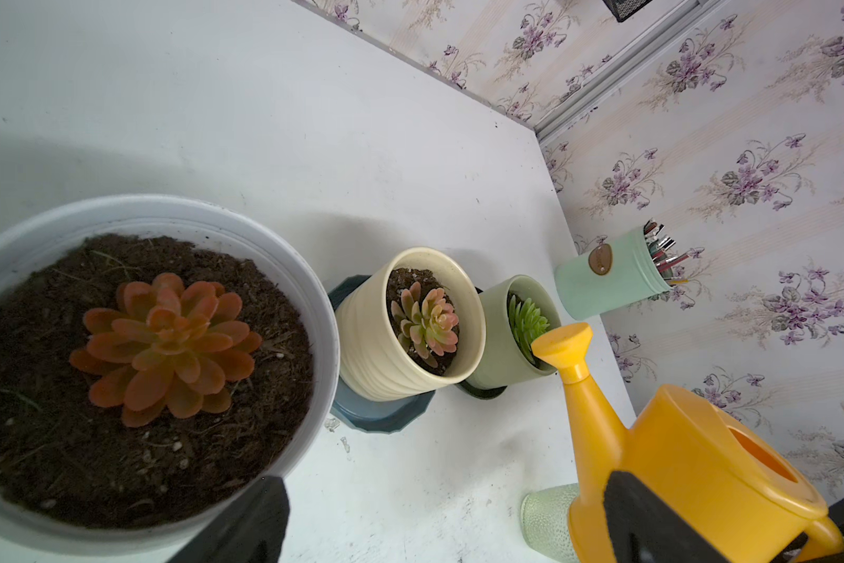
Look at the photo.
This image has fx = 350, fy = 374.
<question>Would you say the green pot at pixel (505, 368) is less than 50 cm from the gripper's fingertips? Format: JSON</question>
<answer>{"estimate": true}</answer>
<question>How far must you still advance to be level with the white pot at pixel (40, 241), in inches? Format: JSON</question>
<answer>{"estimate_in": 2.5}</answer>
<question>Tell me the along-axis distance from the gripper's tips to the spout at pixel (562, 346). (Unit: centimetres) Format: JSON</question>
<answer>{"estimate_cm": 13.2}</answer>
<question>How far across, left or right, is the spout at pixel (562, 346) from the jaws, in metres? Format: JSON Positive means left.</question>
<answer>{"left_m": -0.075}</answer>
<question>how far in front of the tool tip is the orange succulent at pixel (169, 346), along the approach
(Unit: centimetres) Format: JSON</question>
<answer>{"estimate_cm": 5.7}</answer>
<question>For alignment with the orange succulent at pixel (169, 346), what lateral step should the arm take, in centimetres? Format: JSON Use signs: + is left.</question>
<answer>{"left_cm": 11.4}</answer>
